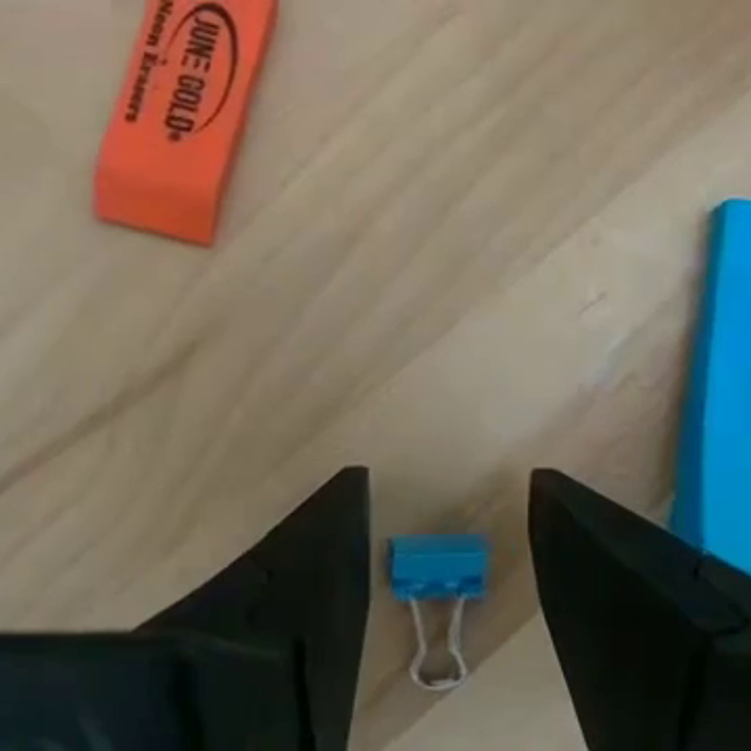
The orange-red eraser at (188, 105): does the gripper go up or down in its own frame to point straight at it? up
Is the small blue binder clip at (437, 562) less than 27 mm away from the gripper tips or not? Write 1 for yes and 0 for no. 1
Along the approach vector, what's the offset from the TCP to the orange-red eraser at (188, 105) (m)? about 0.02 m
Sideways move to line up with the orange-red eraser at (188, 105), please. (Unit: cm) left: 4 cm
